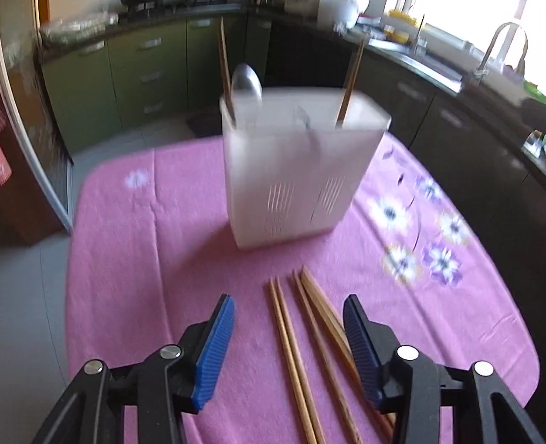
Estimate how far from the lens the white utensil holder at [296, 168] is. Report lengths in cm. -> Approximately 22.2 cm.
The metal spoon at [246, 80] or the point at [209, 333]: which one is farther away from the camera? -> The metal spoon at [246, 80] sits farther back.
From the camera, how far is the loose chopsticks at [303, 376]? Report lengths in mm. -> About 219 mm from the camera.
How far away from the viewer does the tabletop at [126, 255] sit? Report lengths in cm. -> 28.1 cm or so.
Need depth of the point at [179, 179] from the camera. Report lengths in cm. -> About 36.5 cm from the camera.
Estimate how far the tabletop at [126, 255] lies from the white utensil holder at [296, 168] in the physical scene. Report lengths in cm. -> Estimated: 21.8 cm.
